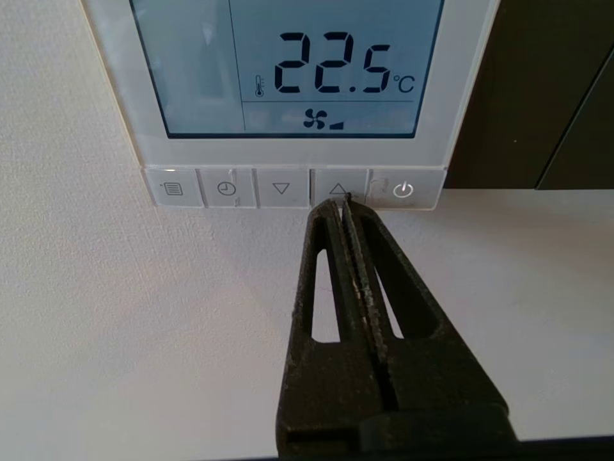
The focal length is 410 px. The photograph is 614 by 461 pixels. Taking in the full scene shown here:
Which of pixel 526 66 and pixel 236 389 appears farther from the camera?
pixel 236 389

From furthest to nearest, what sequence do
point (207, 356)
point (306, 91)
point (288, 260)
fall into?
point (207, 356) > point (288, 260) > point (306, 91)

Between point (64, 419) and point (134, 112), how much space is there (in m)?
0.210

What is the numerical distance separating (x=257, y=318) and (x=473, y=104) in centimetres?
11.7

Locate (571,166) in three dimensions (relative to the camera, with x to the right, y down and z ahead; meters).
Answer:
(0.074, -0.018, 0.119)

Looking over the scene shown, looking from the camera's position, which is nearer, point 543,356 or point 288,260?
point 288,260

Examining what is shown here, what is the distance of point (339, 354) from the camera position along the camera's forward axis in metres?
0.080

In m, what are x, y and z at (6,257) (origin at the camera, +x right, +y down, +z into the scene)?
(-0.113, 0.010, 0.147)

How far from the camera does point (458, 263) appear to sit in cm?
15.5

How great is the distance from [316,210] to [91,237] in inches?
3.32

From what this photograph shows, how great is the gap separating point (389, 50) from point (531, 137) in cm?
4.9

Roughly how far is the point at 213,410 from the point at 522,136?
7.86 inches

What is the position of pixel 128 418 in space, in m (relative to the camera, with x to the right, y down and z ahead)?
(-0.101, 0.107, 0.227)

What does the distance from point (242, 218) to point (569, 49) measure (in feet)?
0.333

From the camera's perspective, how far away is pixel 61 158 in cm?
12.4

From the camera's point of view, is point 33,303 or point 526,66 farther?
point 33,303

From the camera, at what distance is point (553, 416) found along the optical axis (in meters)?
0.234

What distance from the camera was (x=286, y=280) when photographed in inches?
6.40

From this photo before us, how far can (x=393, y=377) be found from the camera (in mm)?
72

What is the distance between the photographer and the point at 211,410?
0.736 ft

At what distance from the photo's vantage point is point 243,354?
0.630 ft

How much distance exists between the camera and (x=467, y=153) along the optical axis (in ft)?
0.381

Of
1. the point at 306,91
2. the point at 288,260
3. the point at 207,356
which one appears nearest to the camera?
the point at 306,91
